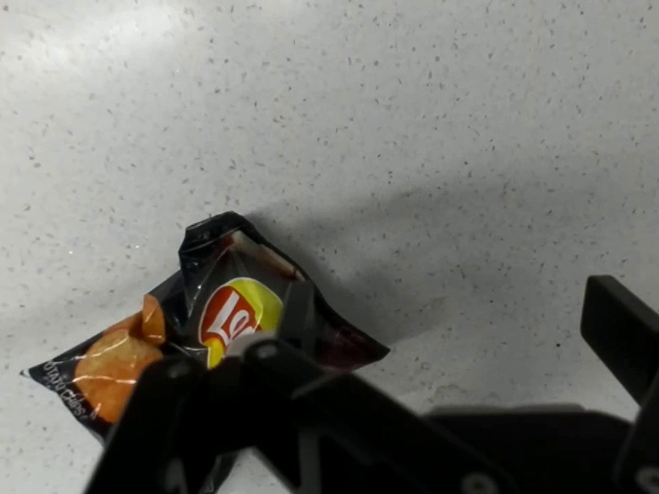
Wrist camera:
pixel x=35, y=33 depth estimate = 0.256 metres
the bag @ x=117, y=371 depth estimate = 0.255 metres
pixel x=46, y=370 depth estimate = 0.262 metres
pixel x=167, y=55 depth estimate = 0.263 metres
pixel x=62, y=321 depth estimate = 0.291 metres
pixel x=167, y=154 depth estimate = 0.275 metres
